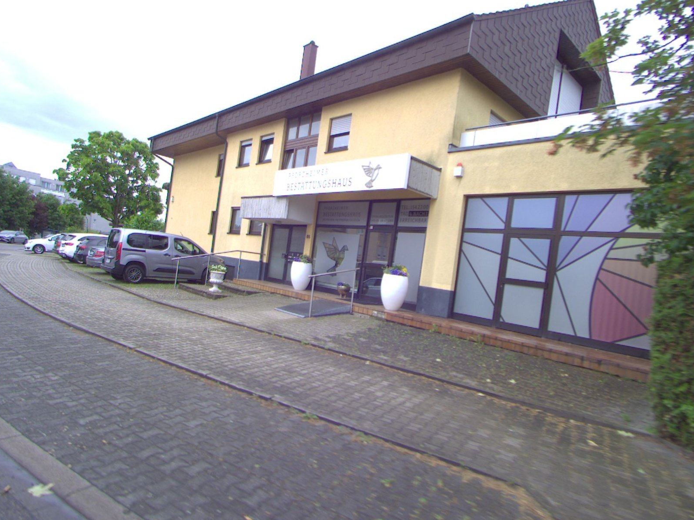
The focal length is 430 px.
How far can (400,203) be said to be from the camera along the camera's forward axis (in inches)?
467

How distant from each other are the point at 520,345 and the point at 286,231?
35.0 feet

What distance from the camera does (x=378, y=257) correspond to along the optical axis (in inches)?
659

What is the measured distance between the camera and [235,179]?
18.5 meters

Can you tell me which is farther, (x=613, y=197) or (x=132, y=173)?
(x=132, y=173)

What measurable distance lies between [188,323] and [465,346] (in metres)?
5.40

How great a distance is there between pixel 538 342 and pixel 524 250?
2.15m

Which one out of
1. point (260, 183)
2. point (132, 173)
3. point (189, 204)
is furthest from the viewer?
point (132, 173)

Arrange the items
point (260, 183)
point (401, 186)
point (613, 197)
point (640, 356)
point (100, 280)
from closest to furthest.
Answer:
point (640, 356)
point (613, 197)
point (401, 186)
point (100, 280)
point (260, 183)

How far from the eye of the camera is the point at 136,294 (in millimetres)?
11566

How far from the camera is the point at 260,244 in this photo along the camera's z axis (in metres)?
16.5

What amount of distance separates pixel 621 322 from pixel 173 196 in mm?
23755

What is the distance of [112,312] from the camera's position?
28.1ft

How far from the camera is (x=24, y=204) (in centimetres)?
5490

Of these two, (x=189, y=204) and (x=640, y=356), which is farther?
(x=189, y=204)

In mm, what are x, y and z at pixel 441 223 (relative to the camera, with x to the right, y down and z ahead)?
(2329, -866, 10721)

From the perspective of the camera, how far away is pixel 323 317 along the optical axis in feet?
32.9

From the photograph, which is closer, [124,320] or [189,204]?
[124,320]

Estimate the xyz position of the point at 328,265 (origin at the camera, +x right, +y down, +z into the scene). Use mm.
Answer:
(-595, 191, 13824)

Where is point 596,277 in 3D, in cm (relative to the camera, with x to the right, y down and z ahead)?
(472, 33, 834)

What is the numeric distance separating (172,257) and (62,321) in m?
8.10

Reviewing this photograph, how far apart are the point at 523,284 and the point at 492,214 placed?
5.70ft

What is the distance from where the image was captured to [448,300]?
10333mm
